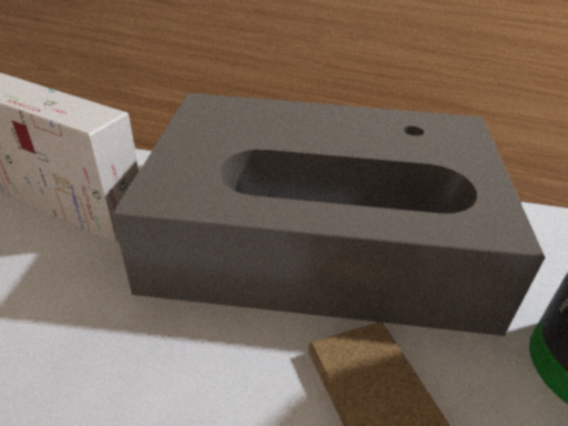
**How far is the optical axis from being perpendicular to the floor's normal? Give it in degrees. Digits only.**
39

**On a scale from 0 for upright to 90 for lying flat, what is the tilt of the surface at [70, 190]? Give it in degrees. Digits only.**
0

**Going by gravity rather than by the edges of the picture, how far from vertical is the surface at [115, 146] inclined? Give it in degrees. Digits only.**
0

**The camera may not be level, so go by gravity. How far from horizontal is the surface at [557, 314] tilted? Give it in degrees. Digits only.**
90

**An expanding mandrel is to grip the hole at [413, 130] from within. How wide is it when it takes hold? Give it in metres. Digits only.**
0.01

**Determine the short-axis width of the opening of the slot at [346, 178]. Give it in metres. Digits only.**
0.04

